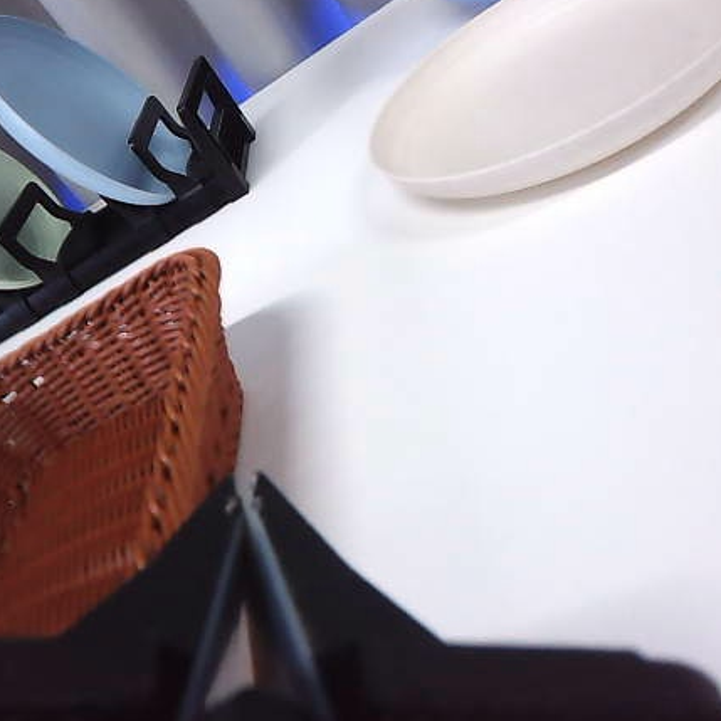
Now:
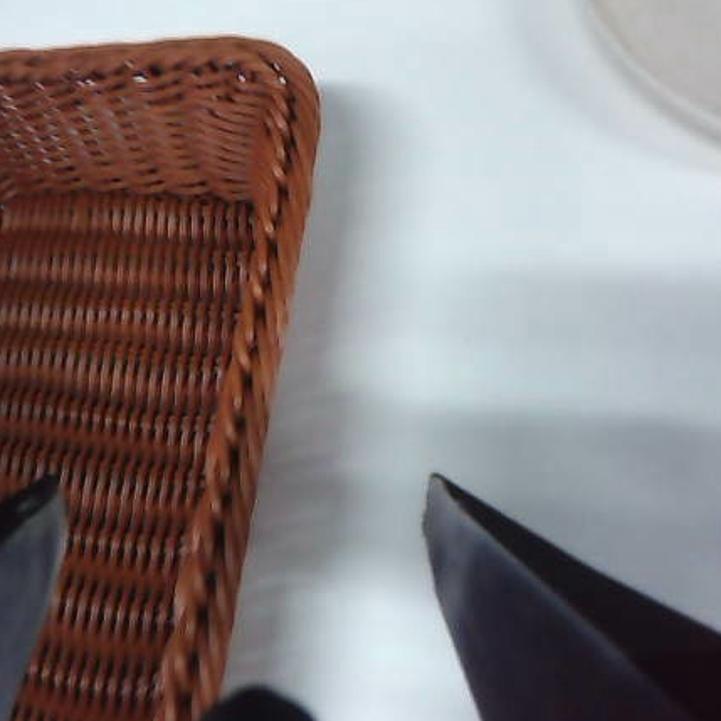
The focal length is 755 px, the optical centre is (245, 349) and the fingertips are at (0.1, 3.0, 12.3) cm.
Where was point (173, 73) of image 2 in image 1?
[132, 295]
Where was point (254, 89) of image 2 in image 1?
[181, 277]
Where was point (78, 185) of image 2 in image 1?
[93, 426]
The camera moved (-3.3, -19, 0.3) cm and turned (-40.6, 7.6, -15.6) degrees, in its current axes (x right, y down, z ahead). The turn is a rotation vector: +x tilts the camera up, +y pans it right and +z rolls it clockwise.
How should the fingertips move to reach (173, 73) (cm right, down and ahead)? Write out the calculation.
Same point in image 1: (132, 295)
Lens distortion: small
With the camera's turn undone = (132, 295) rotated by (40.6, -7.6, 15.6) degrees = (77, -477)
Parallax in y = -477 - 73 = -550 px
Pixels from centre = -477 - 349 = -826 px
Depth = (focal length · move down - pixels from centre · move ahead) / parallax = (755 · (-19) - (-826) · 0.3) / (-550) = (-14345 - (-247.8)) / (-550) = -14097.2 / (-550) = 25.6 cm
Right of the camera = (x - centre x) · depth / focal length = (173 - 245) · 25.6 / 755 = -2.4 cm
Down from the camera = (y - centre y) · depth / focal length = (73 - 349) · 25.6 / 755 = -9.4 cm
From the fingertips = (right, down, depth) - fingertips = (-2.4, -9.4, 25.6) - (0.1, 3.0, 12.3) = (-2.5, -12.4, 13.3) cm
Between the fingers? no
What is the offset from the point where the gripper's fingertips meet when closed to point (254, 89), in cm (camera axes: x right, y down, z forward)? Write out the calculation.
Same point in image 1: (181, 277)
Lens distortion: small
With the camera's turn undone = (181, 277) rotated by (40.6, -7.6, 15.6) degrees = (154, -483)
Parallax in y = -483 - 89 = -572 px
Pixels from centre = -483 - 349 = -832 px
Depth = (focal length · move down - pixels from centre · move ahead) / parallax = (755 · (-19) - (-832) · 0.3) / (-572) = (-14345 - (-249.6)) / (-572) = -14095.4 / (-572) = 24.6 cm
Right of the camera = (x - centre x) · depth / focal length = (254 - 245) · 24.6 / 755 = 0.3 cm
Down from the camera = (y - centre y) · depth / focal length = (89 - 349) · 24.6 / 755 = -8.5 cm
From the fingertips = (right, down, depth) - fingertips = (0.3, -8.5, 24.6) - (0.1, 3.0, 12.3) = (0.2, -11.5, 12.3) cm
Between the fingers? no
